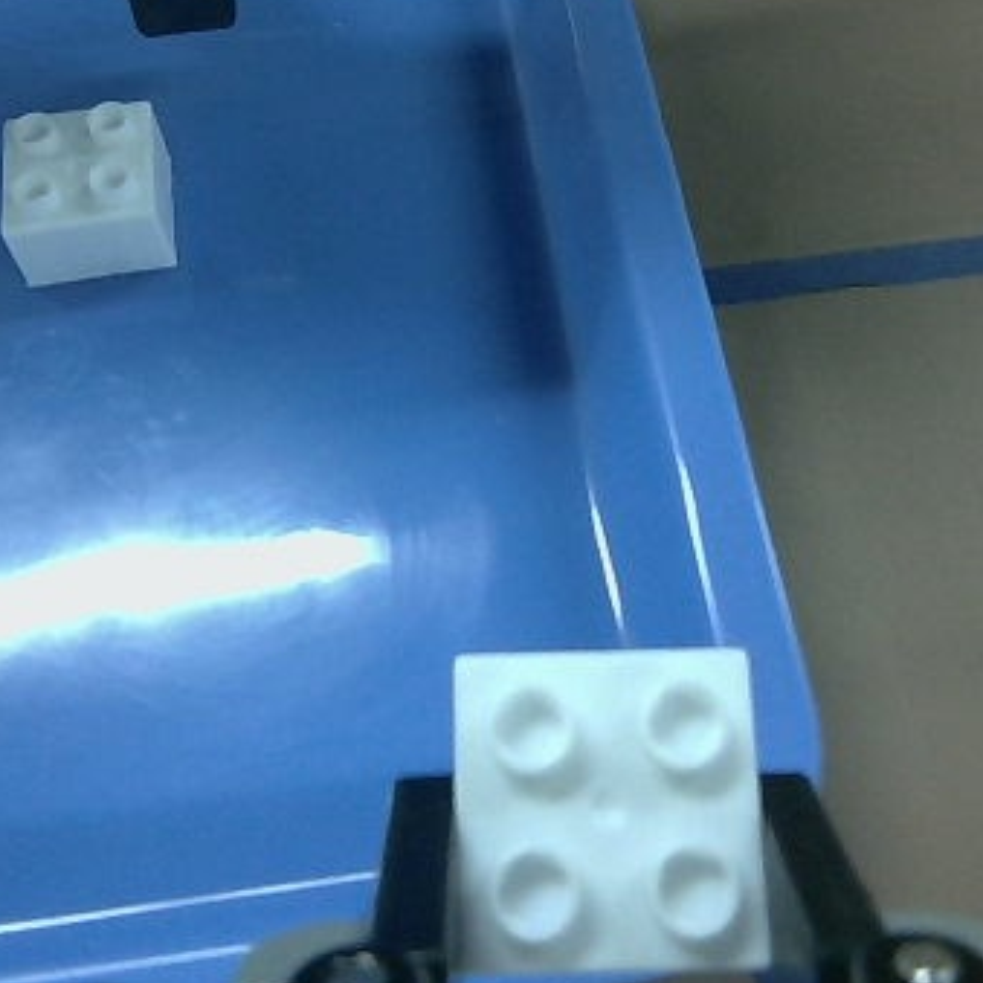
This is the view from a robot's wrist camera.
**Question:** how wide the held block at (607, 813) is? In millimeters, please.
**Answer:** 31 mm

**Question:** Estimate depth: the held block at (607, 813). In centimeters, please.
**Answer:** 13.7 cm

